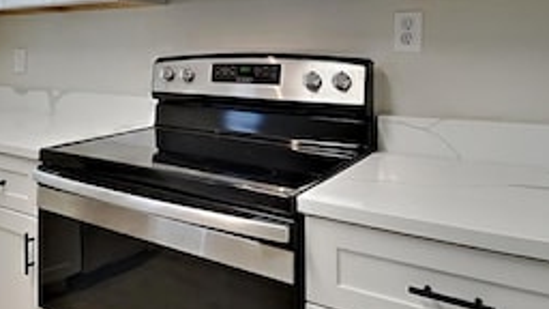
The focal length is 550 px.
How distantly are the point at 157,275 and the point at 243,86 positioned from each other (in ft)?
2.29

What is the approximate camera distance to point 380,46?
1.73 metres

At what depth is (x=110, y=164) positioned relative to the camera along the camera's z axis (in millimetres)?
1385

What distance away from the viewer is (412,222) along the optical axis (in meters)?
1.09

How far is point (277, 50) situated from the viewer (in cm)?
187

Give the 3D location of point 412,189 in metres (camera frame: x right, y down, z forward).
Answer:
(0.27, 0.06, 1.28)

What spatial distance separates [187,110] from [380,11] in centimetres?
69

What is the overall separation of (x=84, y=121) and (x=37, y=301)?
2.67 feet

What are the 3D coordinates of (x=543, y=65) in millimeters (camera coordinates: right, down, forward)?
(638, -237, 1571)

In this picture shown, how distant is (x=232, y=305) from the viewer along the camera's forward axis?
1280mm

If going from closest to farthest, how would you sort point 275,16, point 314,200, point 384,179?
point 314,200, point 384,179, point 275,16

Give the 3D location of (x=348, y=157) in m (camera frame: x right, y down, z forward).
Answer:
(0.18, 0.00, 1.58)

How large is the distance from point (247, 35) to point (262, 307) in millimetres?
991

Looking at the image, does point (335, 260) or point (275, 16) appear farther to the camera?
point (275, 16)

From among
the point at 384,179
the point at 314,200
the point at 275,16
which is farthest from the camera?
the point at 275,16

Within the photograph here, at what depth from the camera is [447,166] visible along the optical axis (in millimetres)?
1547

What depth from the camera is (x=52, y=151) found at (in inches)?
59.1

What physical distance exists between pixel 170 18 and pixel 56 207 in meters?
0.89

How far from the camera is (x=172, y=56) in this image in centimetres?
202

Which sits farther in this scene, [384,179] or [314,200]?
[384,179]

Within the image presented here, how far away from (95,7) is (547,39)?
1.54 m

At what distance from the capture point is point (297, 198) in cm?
118
